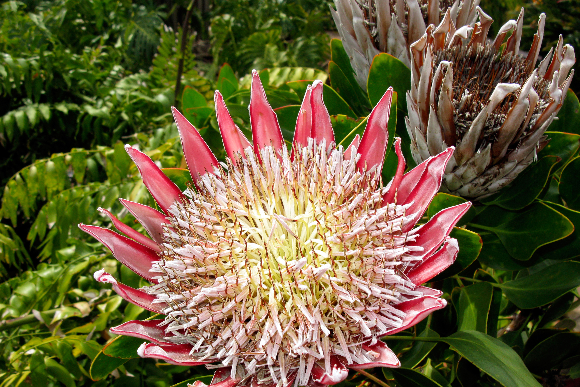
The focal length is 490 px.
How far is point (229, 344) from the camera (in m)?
0.246
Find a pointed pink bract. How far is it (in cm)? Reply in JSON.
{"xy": [263, 119], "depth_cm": 29.4}
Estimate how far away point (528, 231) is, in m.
0.287
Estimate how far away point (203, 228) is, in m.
0.272
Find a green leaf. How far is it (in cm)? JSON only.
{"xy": [507, 372], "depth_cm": 23.1}
